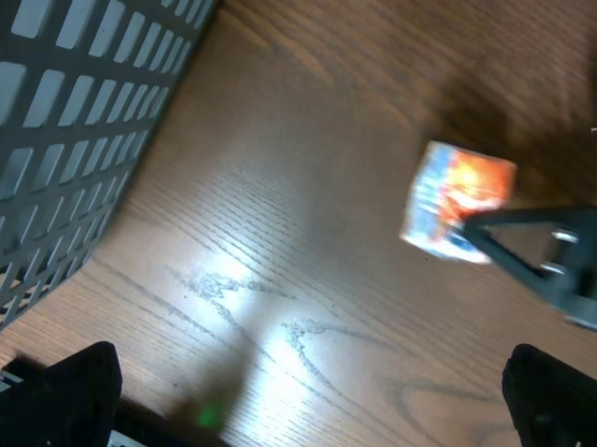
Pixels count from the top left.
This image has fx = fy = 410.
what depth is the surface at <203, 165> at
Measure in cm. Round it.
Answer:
I'd estimate 36 cm.
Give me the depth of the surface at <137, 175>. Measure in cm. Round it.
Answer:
Roughly 37 cm.
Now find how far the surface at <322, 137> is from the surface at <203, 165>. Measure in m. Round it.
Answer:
Roughly 0.11 m in a straight line.
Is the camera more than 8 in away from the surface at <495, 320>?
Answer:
Yes.
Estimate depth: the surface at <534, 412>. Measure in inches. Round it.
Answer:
Around 3 in.
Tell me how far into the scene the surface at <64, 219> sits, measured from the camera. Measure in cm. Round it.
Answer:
About 26 cm from the camera.
